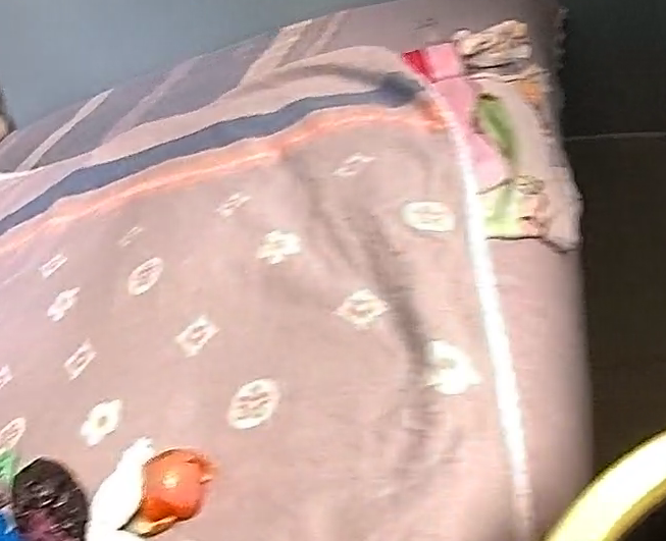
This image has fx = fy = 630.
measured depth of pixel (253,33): 169.6 cm.
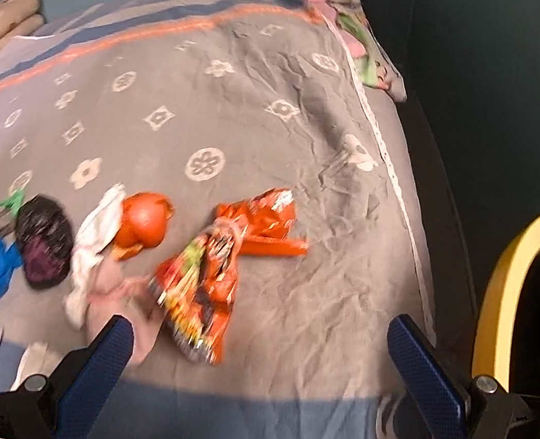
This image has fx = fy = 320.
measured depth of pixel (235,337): 20.9 cm.
